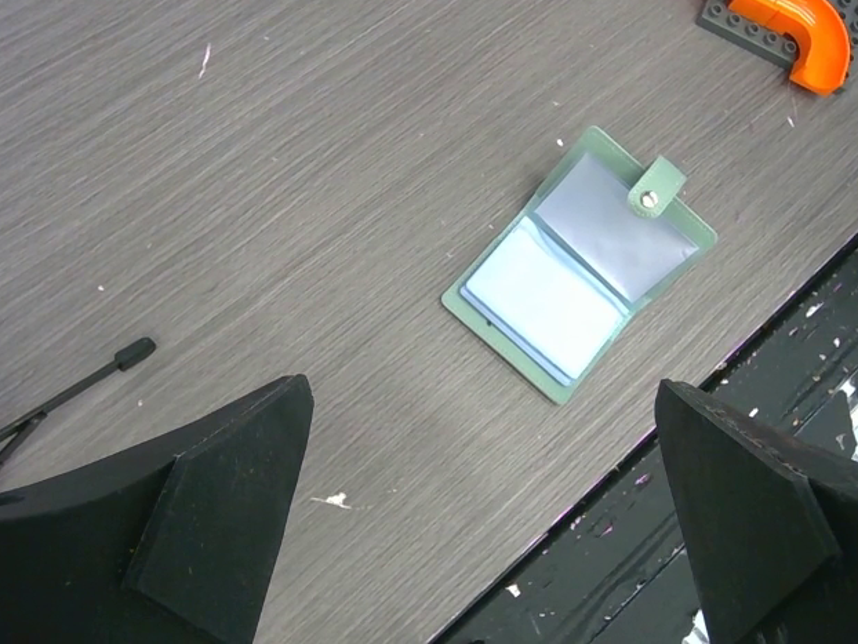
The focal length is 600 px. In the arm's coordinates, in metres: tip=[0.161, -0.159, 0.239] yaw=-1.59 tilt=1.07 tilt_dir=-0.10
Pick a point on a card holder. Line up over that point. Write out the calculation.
Card holder: pixel (603, 237)
Where the gripper would land: (426, 413)
Error right in the picture ≈ 0.108 m
Error up in the picture ≈ 0.110 m
Picture right, in the arm's axes = (cos(yaw), sin(yaw)) = (cos(-1.59), sin(-1.59)) = (-0.019, -1.000)
Picture up, in the arm's axes = (-sin(yaw), cos(yaw)) = (1.000, -0.019)
Move = error right × picture right + error up × picture up = 0.108 × (-0.019, -1.000) + 0.110 × (1.000, -0.019) = (0.108, -0.110) m
New position = tip + move = (0.161, -0.159) + (0.108, -0.110) = (0.269, -0.269) m
Distance to move = √(0.108² + (-0.110)²) = 0.154 m
Lined up already (within 0.02 m)? 0.154 ≥ 0.02, so no
